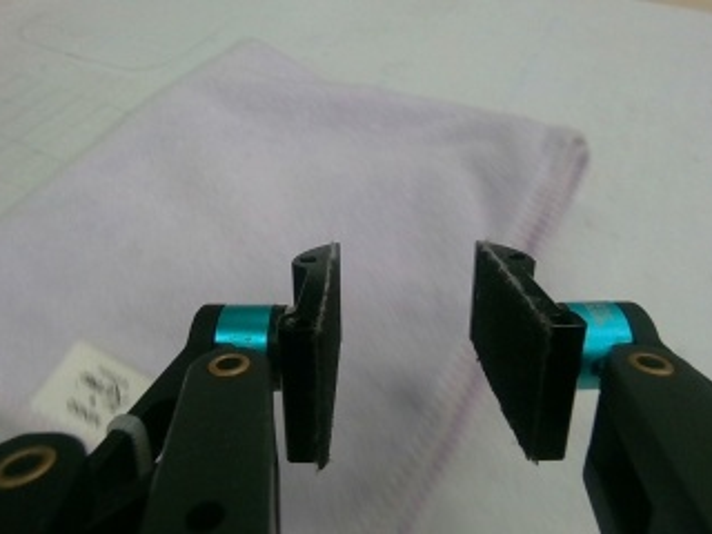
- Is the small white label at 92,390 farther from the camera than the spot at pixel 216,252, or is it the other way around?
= spot at pixel 216,252
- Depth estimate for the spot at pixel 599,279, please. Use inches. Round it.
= 8
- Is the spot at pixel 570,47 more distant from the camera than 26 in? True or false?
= false
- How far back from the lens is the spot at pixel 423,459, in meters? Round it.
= 0.15
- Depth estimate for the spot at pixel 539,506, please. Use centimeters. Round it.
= 14
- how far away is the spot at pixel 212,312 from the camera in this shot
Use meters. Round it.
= 0.08
